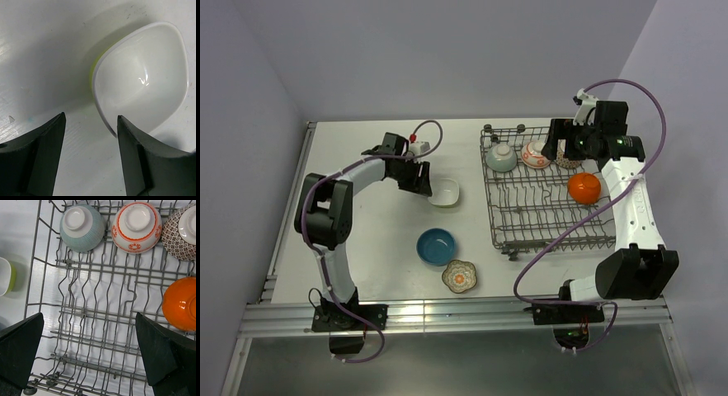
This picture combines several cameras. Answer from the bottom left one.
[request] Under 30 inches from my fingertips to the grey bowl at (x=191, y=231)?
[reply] Yes
